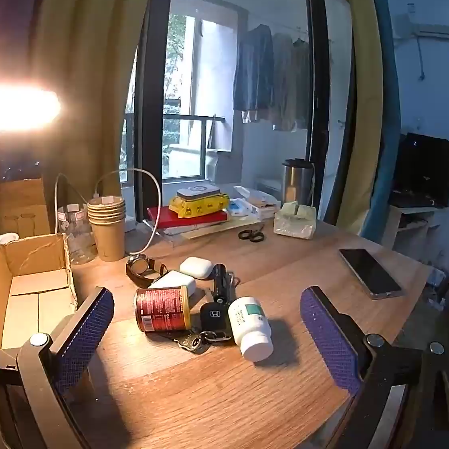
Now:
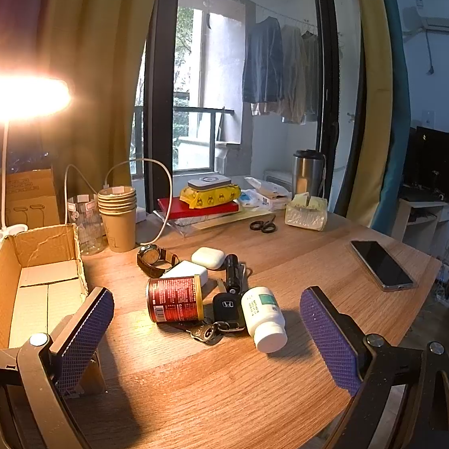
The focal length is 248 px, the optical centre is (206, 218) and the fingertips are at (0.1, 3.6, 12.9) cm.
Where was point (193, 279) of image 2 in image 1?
[180, 290]
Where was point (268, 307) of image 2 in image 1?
[254, 317]
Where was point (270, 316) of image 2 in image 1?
[256, 325]
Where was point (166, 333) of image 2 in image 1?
[155, 342]
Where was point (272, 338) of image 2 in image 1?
[258, 348]
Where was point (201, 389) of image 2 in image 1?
[189, 397]
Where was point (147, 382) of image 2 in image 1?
[136, 390]
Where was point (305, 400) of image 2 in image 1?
[291, 408]
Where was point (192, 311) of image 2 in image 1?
[179, 321]
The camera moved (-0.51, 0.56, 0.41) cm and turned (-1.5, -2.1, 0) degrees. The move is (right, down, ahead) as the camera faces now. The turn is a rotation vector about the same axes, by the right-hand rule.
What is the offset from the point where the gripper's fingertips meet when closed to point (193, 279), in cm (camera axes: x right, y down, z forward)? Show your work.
Same point in image 1: (180, 290)
Lens distortion: small
Corrected for the turn = (180, 290) rotated by (1.5, 2.1, 0) degrees = (189, 283)
Shift in x = 189 − 193 = -4 px, too small to triangulate
Depth ≈ 27.6 cm
Right of the camera ≈ -1.5 cm
Down from the camera ≈ 7.0 cm
Offset = (right, down, depth) − fingertips = (-1.5, 7.0, 27.6) − (0.1, 3.6, 12.9) = (-1.6, 3.4, 14.7) cm
Between the fingers? no
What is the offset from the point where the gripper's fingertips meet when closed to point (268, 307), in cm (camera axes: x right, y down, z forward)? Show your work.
Same point in image 1: (254, 317)
Lens distortion: small
Corrected for the turn = (254, 317) rotated by (1.5, 2.1, 0) degrees = (263, 310)
Shift in x = 263 − 268 = -5 px, too small to triangulate
Depth ≈ 25.2 cm
Right of the camera ≈ 6.7 cm
Down from the camera ≈ 9.7 cm
Offset = (right, down, depth) − fingertips = (6.7, 9.7, 25.2) − (0.1, 3.6, 12.9) = (6.6, 6.1, 12.3) cm
Between the fingers? no
